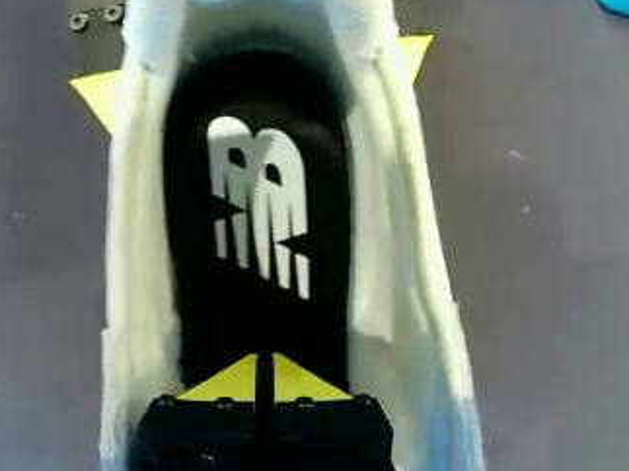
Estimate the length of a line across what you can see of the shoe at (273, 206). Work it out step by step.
Actual size ≈ 7.1 cm
Edge pixels: (109, 202), (434, 210)
Size in pixels = sqrt((434 - 109)^2 + (210 - 202)^2) = 325 px
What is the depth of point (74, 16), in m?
0.11
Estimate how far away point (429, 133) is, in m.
0.17
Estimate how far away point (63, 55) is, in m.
0.17
